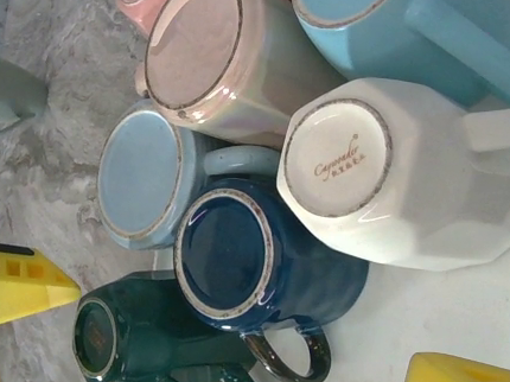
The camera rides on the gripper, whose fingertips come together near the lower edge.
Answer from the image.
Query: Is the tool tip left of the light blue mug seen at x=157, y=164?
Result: no
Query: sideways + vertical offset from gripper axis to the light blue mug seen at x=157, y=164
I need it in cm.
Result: In the gripper's frame, pointing the fingers straight at the light blue mug seen at x=157, y=164 calls for a shift of 2.6 cm left and 3.3 cm down.
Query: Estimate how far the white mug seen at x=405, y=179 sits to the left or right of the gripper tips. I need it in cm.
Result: To be in line with the white mug seen at x=405, y=179, the fingertips should slide 7.1 cm right.
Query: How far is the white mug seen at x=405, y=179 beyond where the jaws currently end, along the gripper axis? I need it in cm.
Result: Along the tool axis, the white mug seen at x=405, y=179 sits beyond the tool tip by 7.7 cm.
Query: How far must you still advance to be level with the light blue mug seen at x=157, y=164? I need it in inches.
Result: The approach-axis offset between the TCP and the light blue mug seen at x=157, y=164 is 8.3 in.
